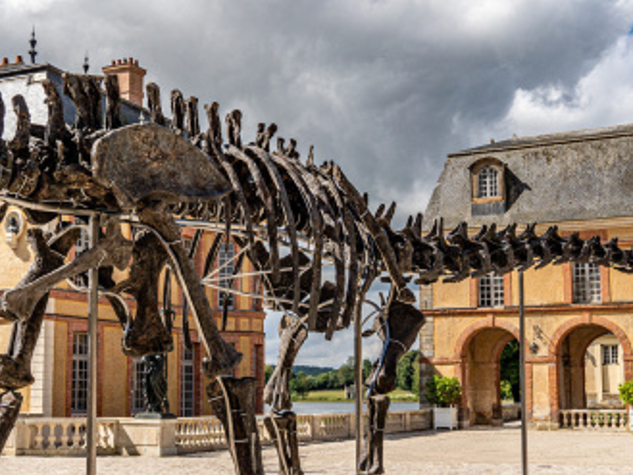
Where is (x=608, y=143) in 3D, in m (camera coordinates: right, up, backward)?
(9.87, 3.18, -34.53)

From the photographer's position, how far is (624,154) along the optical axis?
3407cm

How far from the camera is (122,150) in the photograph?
20.3ft

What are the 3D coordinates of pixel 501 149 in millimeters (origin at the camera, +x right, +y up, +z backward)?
(6585, 3161, -36202)

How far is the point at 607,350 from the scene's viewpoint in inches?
1986

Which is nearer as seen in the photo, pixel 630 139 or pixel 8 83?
pixel 8 83

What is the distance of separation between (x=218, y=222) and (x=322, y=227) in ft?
2.65

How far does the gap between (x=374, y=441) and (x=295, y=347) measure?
111 centimetres

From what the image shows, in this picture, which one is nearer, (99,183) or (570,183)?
(99,183)

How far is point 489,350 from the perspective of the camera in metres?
35.7

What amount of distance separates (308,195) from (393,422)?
24651mm

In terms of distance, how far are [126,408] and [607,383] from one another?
31.3 m

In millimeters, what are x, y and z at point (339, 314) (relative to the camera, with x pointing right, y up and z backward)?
(183, -623, -8006)

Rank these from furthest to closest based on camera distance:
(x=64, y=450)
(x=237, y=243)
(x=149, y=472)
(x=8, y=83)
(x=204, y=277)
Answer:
1. (x=8, y=83)
2. (x=64, y=450)
3. (x=149, y=472)
4. (x=237, y=243)
5. (x=204, y=277)

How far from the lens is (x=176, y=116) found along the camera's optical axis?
7.02 meters

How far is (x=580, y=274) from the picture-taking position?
112 ft

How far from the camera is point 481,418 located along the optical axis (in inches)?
1387

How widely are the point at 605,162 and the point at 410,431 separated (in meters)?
11.2

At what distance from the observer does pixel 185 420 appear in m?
21.5

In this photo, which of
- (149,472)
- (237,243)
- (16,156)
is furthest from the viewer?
(149,472)

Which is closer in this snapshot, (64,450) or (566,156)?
(64,450)

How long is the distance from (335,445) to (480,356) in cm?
1280

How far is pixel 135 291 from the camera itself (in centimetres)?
712
